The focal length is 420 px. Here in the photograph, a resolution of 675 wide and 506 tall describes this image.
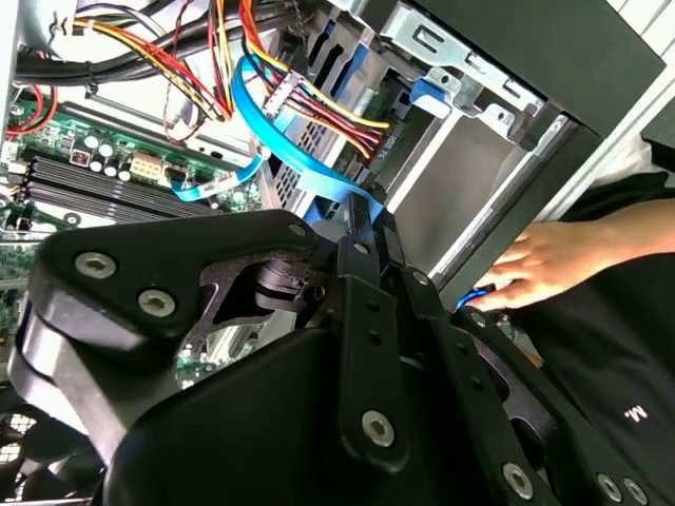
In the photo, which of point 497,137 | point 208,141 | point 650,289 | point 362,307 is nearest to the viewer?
point 362,307

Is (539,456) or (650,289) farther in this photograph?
(650,289)

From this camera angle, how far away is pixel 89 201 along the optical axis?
0.302m

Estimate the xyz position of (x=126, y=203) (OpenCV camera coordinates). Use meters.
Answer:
(-0.158, -0.035, 0.313)

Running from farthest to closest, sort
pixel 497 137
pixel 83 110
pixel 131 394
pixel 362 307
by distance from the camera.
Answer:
pixel 83 110 > pixel 497 137 > pixel 362 307 > pixel 131 394

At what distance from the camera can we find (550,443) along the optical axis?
0.300 feet

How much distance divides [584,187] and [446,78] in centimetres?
38.3

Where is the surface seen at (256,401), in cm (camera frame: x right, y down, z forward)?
(-1.3, 2.5, 6.8)

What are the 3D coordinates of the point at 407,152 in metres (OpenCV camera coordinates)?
(0.033, -0.046, 0.192)

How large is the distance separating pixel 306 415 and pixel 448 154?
0.236m

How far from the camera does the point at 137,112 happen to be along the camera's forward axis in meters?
0.287

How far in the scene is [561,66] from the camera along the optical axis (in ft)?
0.536

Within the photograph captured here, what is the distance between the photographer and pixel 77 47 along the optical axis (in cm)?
25.2

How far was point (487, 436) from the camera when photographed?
0.239 feet

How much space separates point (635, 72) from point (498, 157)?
0.071 meters

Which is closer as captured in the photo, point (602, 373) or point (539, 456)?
point (539, 456)

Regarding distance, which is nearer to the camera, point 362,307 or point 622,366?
point 362,307

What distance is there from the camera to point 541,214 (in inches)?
18.98

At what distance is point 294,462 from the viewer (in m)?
0.062

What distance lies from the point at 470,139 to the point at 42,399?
0.245 metres

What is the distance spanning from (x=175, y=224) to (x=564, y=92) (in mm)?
164

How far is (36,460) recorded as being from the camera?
1.009 feet

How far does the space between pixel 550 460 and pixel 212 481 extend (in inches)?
2.89
